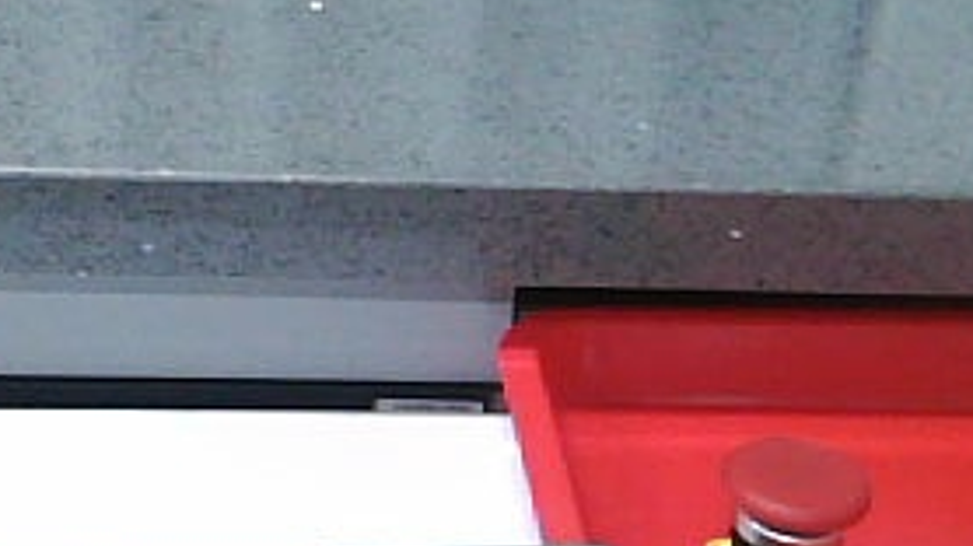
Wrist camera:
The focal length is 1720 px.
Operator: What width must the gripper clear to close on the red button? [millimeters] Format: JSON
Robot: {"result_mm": 37}
